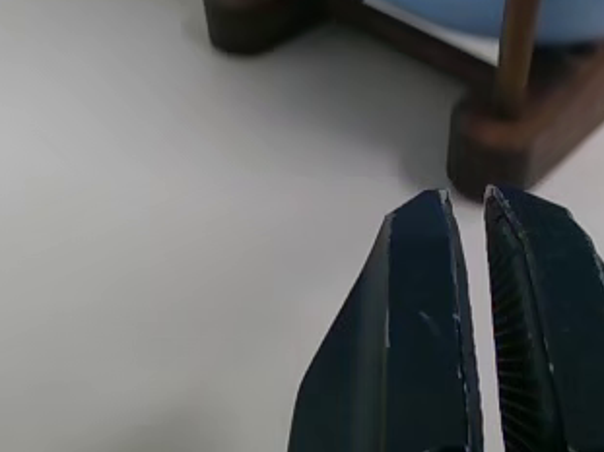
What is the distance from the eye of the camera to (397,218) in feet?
0.282

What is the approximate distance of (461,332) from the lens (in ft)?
0.223

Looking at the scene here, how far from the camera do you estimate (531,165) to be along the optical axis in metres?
0.185

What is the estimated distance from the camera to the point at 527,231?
0.253 feet

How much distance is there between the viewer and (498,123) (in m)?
0.182

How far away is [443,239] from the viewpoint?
0.263ft

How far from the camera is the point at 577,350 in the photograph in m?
0.064

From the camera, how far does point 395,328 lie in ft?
0.224

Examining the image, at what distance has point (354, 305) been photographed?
0.247ft
